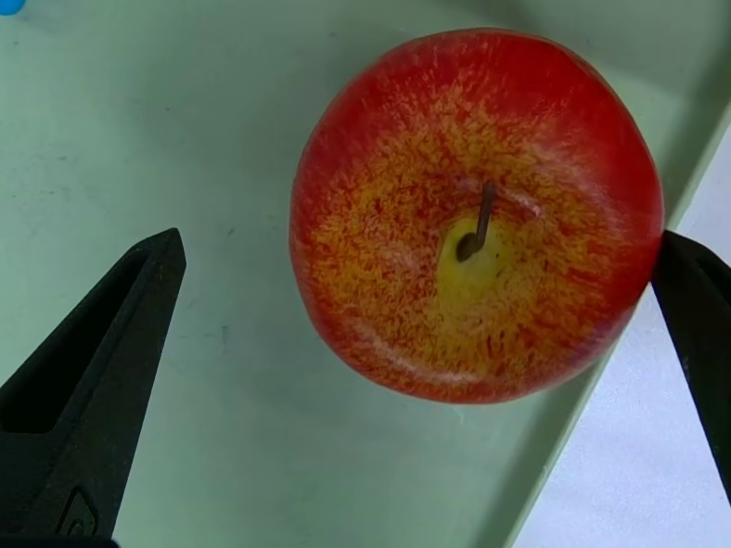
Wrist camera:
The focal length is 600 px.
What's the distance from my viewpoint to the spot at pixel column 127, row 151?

About 6.8 in

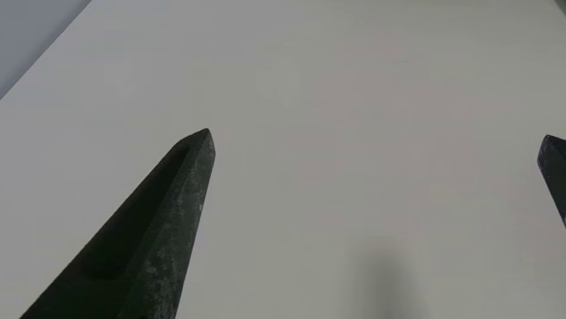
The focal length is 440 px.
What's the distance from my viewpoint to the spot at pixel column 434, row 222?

About 8.1 in

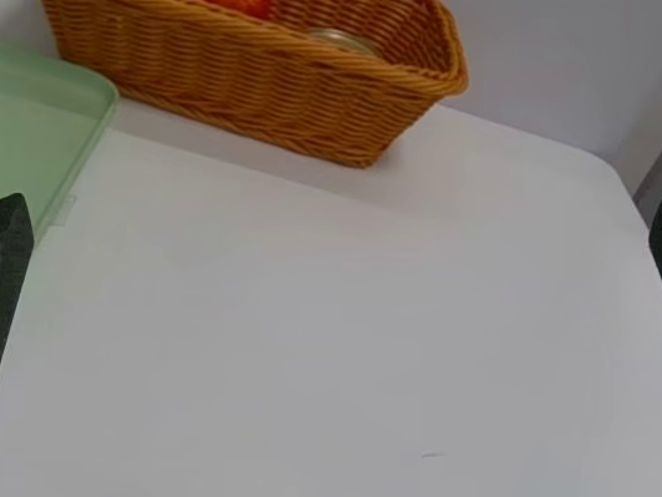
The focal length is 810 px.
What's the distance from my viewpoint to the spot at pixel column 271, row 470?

About 12.9 in

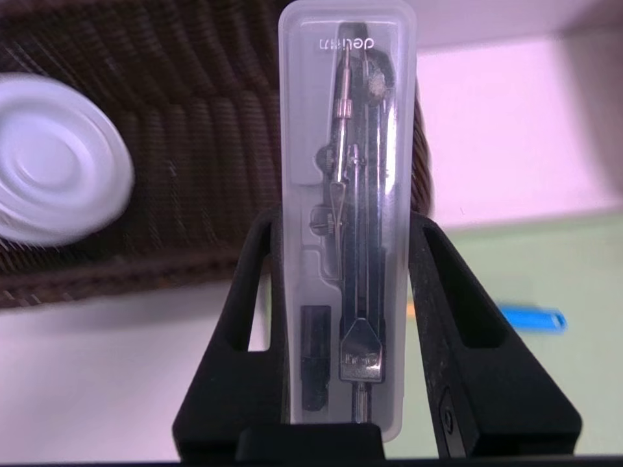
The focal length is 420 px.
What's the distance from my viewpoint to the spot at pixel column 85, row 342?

About 12.5 in

